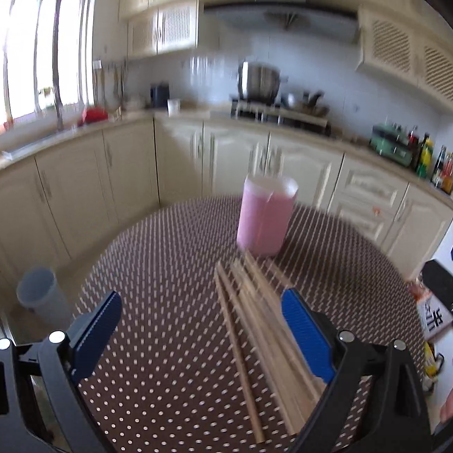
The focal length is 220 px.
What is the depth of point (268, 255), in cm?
34.1
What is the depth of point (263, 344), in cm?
22.2
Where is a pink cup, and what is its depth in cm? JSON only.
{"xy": [267, 202], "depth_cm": 30.8}
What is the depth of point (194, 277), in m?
0.30
